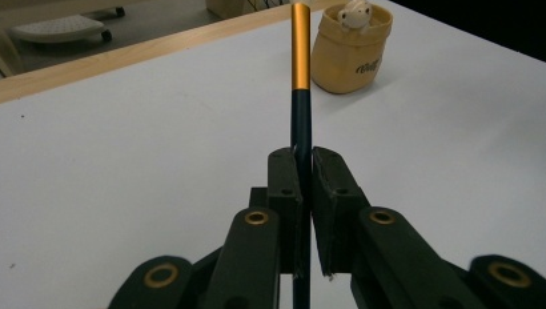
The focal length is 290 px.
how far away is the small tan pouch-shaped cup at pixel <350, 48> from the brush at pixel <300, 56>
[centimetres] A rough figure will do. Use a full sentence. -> Measured point to point, the brush at pixel <300, 56> and the small tan pouch-shaped cup at pixel <350, 48> are 23cm apart.
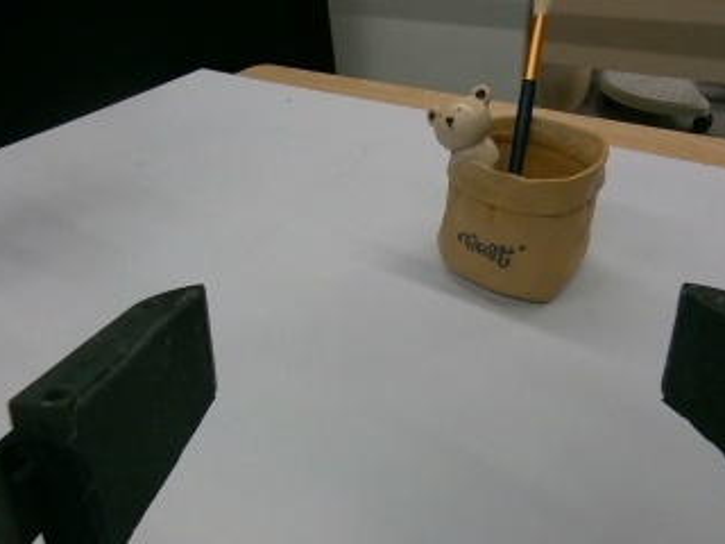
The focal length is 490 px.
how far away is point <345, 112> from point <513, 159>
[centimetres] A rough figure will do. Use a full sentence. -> Measured point to point, point <513, 159> and point <345, 112> are 29cm apart.
